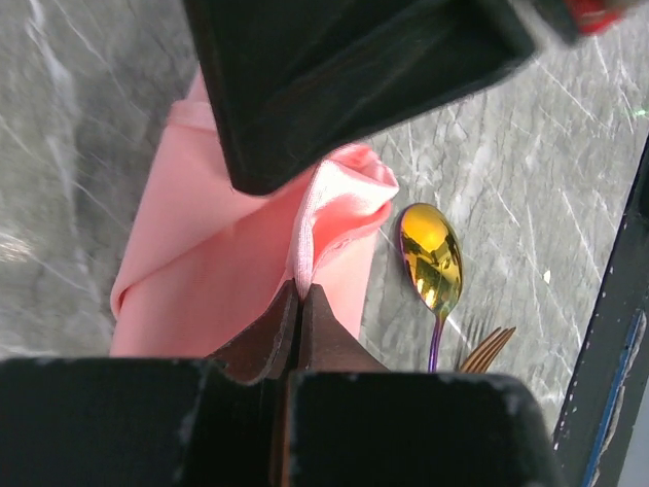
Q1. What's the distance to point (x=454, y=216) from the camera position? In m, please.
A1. 0.220 m or so.

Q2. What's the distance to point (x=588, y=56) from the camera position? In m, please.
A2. 0.271 m or so.

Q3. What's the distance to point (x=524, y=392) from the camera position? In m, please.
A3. 0.033 m or so.

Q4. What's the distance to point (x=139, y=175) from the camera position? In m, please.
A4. 0.139 m or so.

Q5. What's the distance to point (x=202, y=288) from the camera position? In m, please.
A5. 0.144 m or so.

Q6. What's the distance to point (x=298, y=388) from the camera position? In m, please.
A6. 0.033 m or so.

